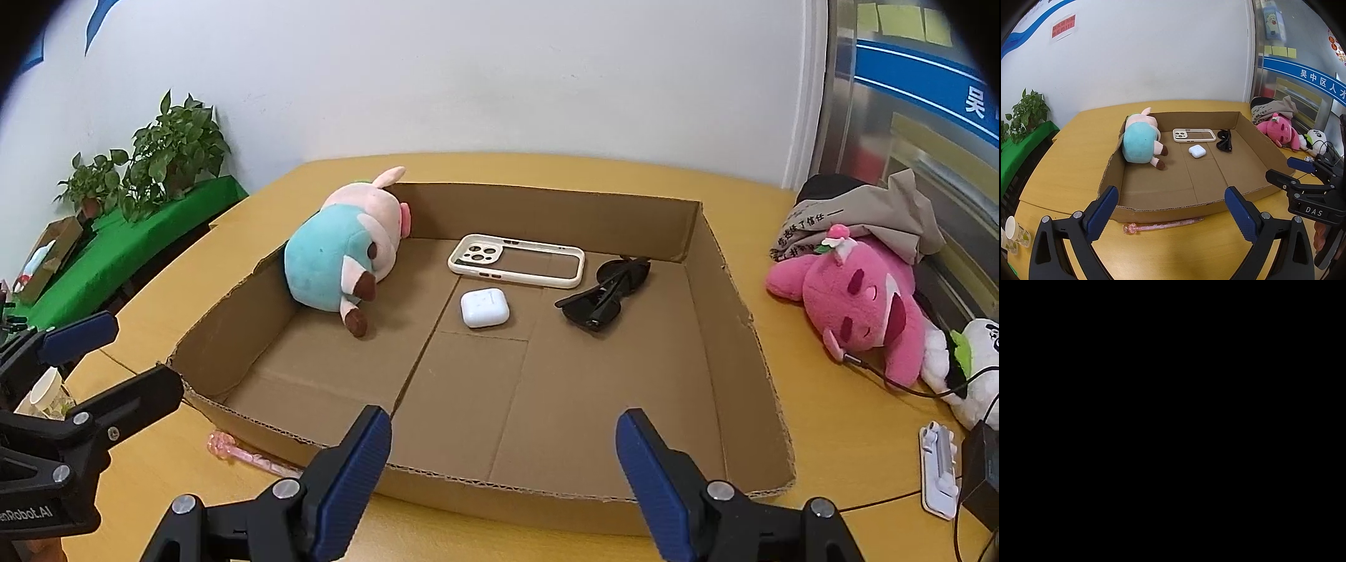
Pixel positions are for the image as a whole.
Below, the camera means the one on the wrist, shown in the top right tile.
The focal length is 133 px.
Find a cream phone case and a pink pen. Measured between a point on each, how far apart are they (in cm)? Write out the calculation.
Cream phone case: at (1194, 136), depth ≈ 47.4 cm
Pink pen: at (1161, 226), depth ≈ 21.7 cm
Gap across the image ≈ 21.7 cm
Depth gap = 47.4 - 21.7 = 25.7 cm
Straight-line distance = √(gap across the image² + depth gap²) = √(21.7² + 25.7²) = 33.6 cm
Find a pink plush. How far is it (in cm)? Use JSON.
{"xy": [1280, 130], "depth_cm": 40.4}
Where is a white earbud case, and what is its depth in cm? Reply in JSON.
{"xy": [1197, 151], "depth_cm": 38.0}
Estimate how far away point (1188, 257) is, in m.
0.174
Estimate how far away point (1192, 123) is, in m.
0.492
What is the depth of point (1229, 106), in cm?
83.0
